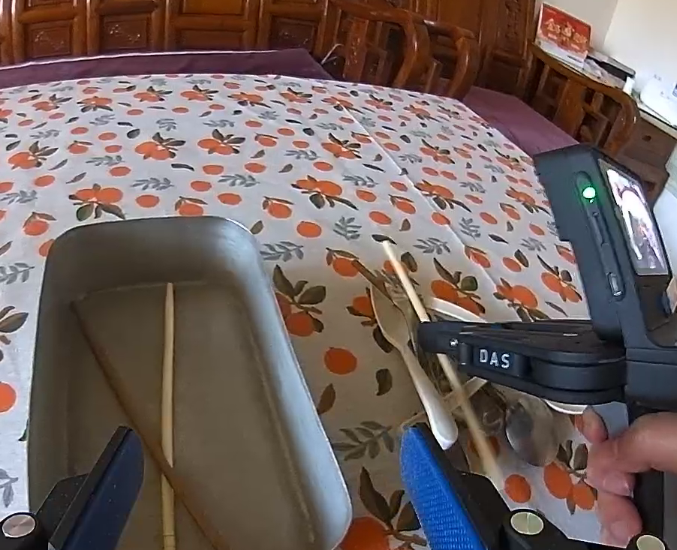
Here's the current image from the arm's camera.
Report the depth value at the point at (108, 482). Measure in inches.
=> 3.2 in.
Estimate depth: the point at (151, 1). Measure in inches.
=> 41.1 in.
Determine the distance from the point at (338, 424) to the point at (564, 392). Measure in inches.
=> Approximately 5.2 in.
How far from the camera would you say the point at (265, 98) is? Measure in inches.
=> The point at (265, 98) sits about 23.8 in away.
The point at (564, 392) and the point at (194, 76): which of them is farther from the lens?
=> The point at (194, 76).
